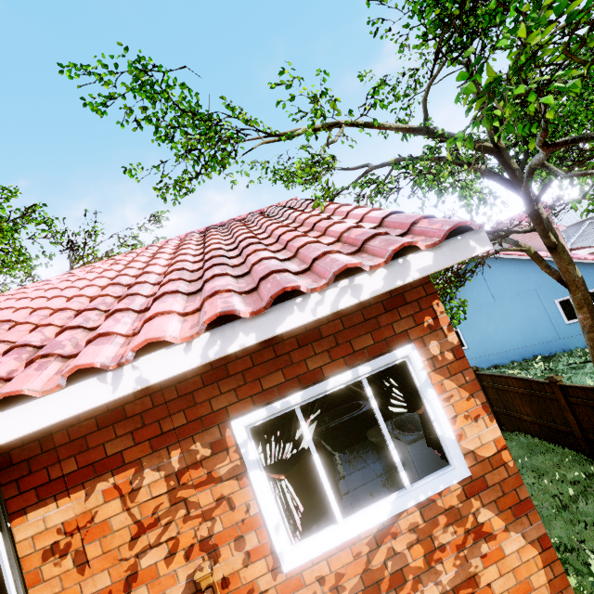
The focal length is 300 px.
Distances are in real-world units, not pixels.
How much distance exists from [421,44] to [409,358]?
24.6ft

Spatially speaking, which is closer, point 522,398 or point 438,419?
point 438,419

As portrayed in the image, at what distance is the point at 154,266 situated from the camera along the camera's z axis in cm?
473

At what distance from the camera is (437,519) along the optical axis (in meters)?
2.89

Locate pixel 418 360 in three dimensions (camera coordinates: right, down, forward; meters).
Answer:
(1.26, 0.66, 3.09)

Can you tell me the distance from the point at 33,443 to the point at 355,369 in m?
3.03

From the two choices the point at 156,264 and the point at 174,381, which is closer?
the point at 174,381

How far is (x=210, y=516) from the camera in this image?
2707 millimetres

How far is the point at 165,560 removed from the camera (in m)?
2.62

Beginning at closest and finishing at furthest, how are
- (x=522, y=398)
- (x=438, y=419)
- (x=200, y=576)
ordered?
(x=200, y=576) < (x=438, y=419) < (x=522, y=398)

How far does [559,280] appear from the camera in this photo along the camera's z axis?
9.48 m

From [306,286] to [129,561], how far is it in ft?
9.35

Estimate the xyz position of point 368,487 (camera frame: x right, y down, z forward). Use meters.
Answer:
(1.12, 2.98, 4.64)

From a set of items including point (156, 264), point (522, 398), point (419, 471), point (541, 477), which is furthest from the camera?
point (522, 398)

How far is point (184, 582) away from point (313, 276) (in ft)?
9.61

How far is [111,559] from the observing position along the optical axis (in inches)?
102

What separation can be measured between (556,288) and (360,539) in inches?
754

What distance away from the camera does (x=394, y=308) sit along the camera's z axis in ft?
10.5

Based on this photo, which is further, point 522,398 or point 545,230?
point 522,398

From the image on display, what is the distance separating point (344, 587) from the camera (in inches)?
107

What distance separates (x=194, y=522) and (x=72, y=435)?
4.44 ft

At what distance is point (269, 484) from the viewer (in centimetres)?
293

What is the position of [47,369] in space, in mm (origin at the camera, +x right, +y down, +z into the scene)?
(-1981, 579, 2361)
